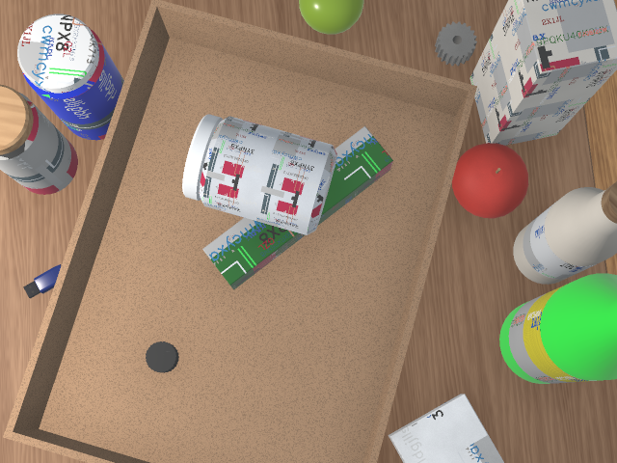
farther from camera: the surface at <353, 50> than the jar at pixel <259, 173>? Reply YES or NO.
YES
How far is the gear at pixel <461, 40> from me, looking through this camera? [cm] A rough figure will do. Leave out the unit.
87
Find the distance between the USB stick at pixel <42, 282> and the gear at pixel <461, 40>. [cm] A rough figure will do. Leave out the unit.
45
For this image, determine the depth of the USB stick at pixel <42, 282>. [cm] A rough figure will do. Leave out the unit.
83
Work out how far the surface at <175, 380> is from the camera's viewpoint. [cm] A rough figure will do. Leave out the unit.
82
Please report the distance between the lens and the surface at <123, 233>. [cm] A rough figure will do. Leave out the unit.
85
